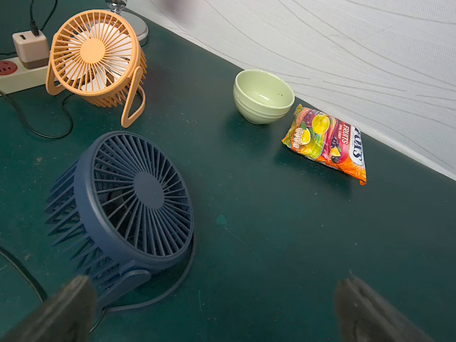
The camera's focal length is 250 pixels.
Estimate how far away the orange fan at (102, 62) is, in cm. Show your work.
Real size ≈ 14.3 cm
Endpoints: (53, 40), (141, 80)
Size in pixels = √((141 − 53)² + (80 − 40)²) = 97 px
Distance from the camera = focal length × real size / size in pixels = 250 × 14.3 / 97 = 36.9 cm
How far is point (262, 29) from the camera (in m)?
0.595
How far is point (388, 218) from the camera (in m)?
0.427
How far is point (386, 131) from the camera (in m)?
0.575
